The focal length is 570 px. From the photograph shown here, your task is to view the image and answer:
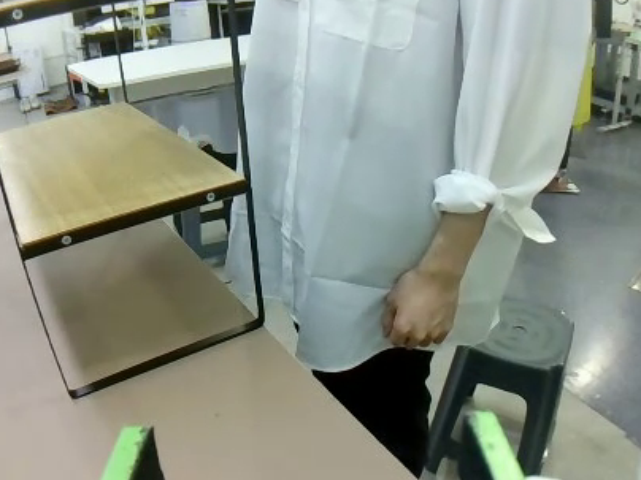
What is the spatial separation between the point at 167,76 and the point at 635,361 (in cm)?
181.8

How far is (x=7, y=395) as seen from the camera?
18.74 inches

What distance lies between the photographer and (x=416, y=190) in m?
0.656

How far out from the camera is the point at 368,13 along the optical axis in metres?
0.583

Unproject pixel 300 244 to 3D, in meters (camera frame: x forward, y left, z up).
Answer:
(0.754, 0.026, -0.006)

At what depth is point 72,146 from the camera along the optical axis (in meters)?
0.619

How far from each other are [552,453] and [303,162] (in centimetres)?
111.4

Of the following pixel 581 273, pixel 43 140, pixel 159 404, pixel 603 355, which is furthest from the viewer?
pixel 581 273

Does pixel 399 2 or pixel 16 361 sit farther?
pixel 399 2

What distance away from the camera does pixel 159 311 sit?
60.4 cm

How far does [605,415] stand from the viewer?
145.2 centimetres

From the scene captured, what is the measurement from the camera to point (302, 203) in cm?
73.5

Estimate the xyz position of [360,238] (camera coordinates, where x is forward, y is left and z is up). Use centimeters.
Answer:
(69.2, -4.9, 0.2)

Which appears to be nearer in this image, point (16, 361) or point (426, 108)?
point (16, 361)

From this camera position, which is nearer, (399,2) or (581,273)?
(399,2)

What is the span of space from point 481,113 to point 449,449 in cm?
98.6

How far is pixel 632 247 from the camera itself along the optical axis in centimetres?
229.7

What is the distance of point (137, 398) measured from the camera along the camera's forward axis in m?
0.480

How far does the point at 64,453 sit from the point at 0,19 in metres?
0.345

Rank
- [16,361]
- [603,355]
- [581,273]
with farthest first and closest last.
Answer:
[581,273] > [603,355] > [16,361]

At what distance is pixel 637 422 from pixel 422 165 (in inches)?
49.86

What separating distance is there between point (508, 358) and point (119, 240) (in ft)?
2.761

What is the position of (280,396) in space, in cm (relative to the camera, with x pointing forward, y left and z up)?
(48.6, 3.5, -13.7)
